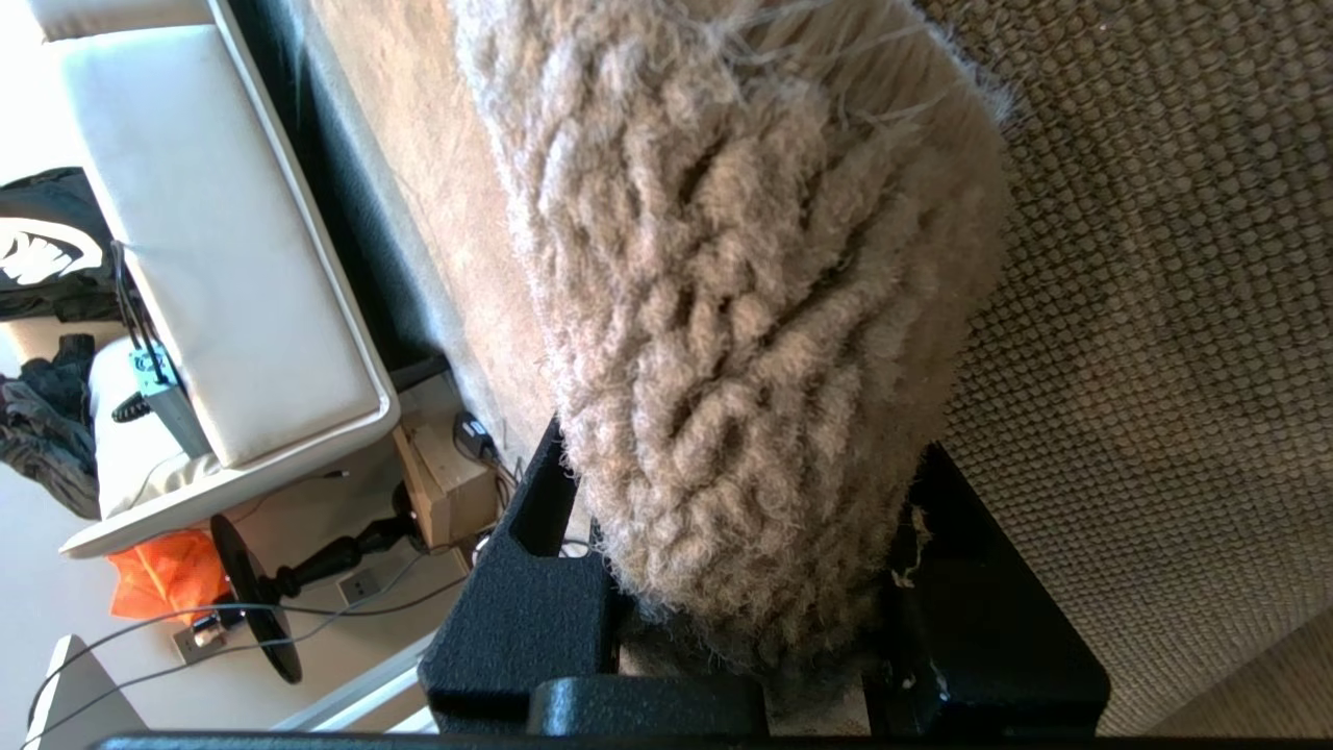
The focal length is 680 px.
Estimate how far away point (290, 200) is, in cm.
85.2
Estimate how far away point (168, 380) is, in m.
0.785
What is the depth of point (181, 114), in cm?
82.5
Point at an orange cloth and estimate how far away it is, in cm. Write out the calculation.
Position in the image: (173, 579)
Edge pixels: (117, 585), (220, 562)
Apparent size = √((220 − 117)² + (585 − 562)²) = 106 px
Actual size ≈ 14.1 cm
Depth = focal length × actual size / apparent size = 680 × 14.1 / 106 = 90.5 cm
